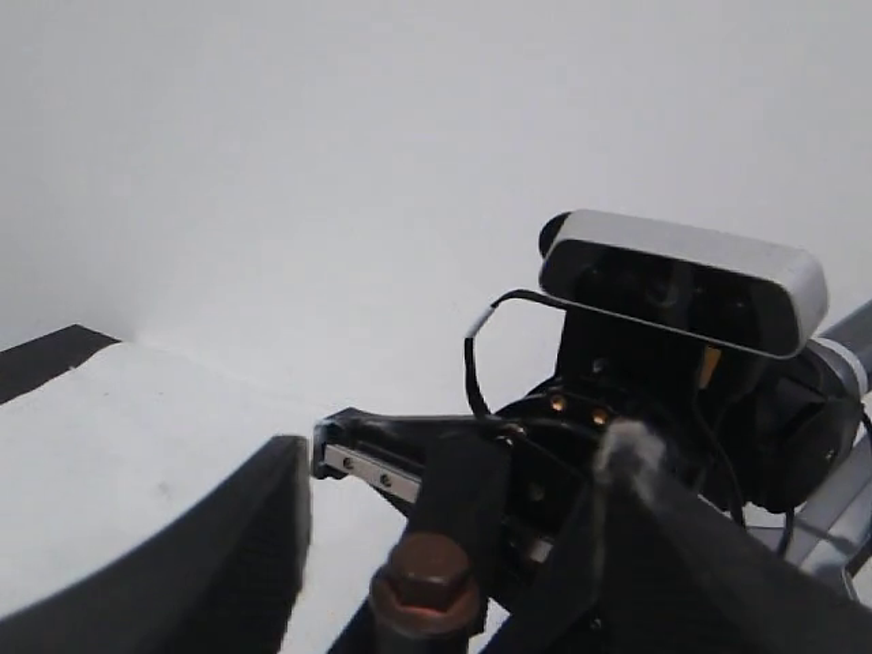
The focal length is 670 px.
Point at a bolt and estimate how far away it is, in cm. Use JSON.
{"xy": [428, 572], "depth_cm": 13.9}
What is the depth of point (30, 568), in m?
0.468
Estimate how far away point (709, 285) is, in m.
0.184
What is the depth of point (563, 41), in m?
0.560
